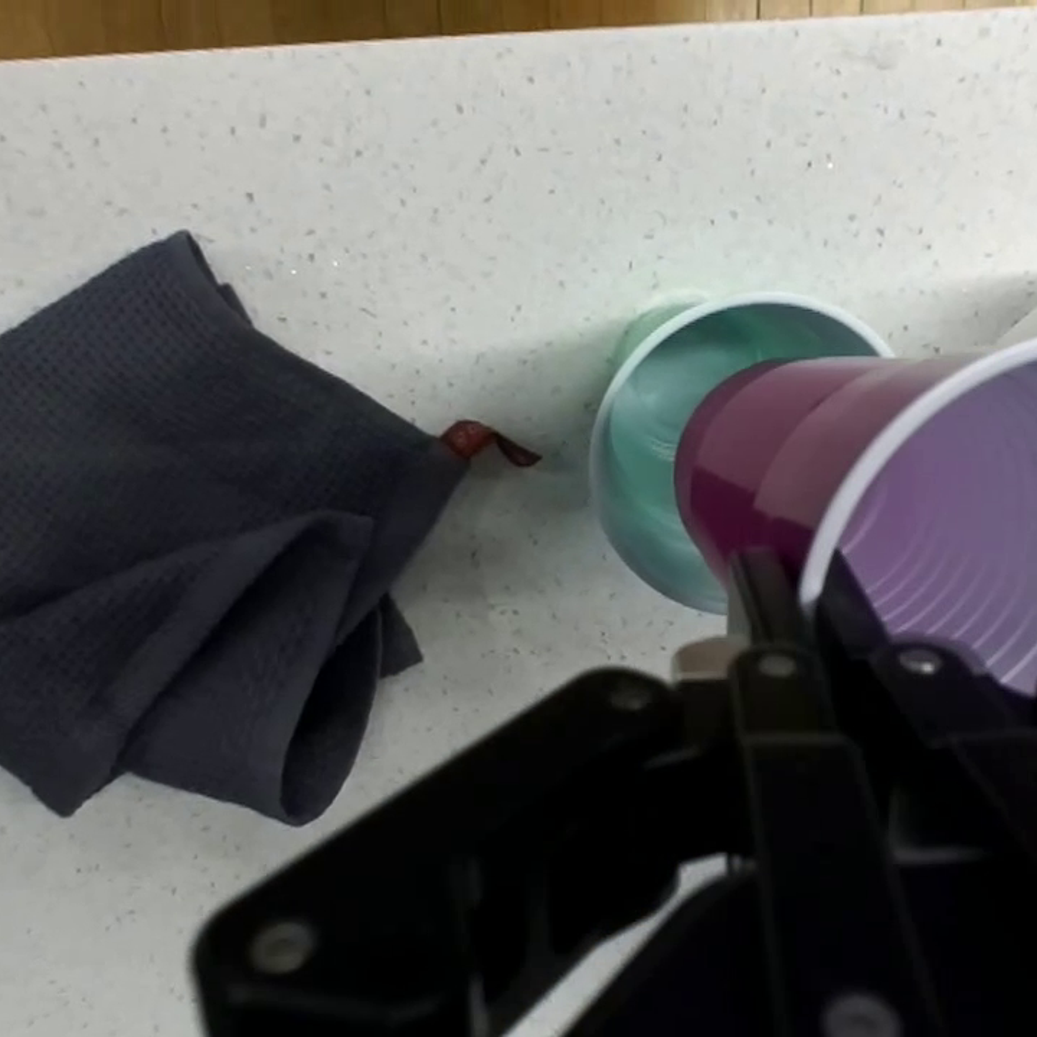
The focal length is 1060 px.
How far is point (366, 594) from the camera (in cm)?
38.7
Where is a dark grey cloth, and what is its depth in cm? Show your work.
Location: (144, 624)
Opposite edges: (3, 765), (311, 366)
Size in pixels = sqrt((311 - 3)^2 + (765 - 366)^2) = 504 px
Real size ≈ 17.7 cm
Distance = focal length * real size / size in pixels = 1060 * 17.7 / 504 = 37.2 cm
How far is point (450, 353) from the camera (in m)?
0.388
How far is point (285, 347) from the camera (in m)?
0.382
